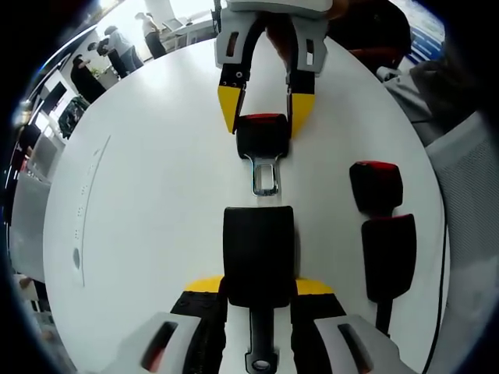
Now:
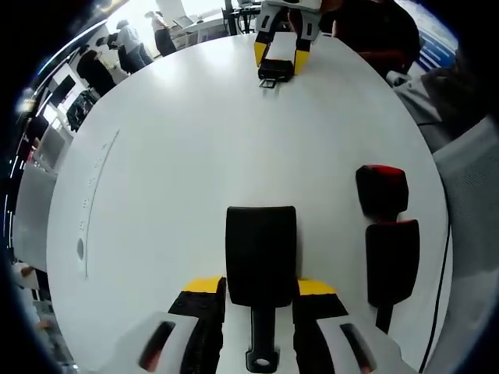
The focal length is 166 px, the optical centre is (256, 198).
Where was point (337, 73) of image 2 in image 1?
[326, 71]
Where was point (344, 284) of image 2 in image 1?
[342, 282]
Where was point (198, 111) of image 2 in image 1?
[189, 115]
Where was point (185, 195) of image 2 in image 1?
[180, 200]
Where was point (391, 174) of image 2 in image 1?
[384, 169]
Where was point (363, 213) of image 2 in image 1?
[358, 209]
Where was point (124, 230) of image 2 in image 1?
[120, 238]
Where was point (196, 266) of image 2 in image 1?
[195, 271]
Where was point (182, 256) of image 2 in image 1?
[180, 262]
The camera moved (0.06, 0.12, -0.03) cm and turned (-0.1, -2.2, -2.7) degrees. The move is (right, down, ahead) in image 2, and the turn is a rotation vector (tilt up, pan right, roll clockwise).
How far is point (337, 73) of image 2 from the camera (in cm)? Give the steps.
Match in image 1: (326, 71)
Lens distortion: too large to triangulate
Depth by eye ~ 20.9 cm
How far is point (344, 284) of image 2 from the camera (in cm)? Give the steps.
Match in image 1: (342, 282)
Lens distortion: too large to triangulate
Depth by eye ~ 11.8 cm
